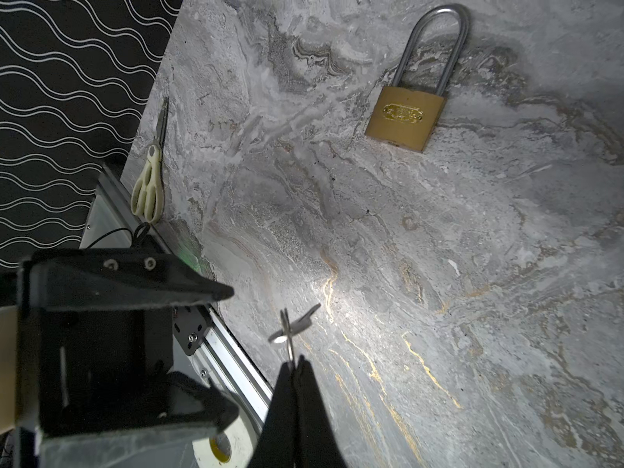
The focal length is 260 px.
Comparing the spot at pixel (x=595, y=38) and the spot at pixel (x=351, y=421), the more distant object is the spot at pixel (x=351, y=421).
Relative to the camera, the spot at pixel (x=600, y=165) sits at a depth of 19.8 centimeters.
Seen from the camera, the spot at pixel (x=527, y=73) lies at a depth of 21.4 centimeters.
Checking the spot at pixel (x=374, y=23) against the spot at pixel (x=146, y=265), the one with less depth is the spot at pixel (x=146, y=265).
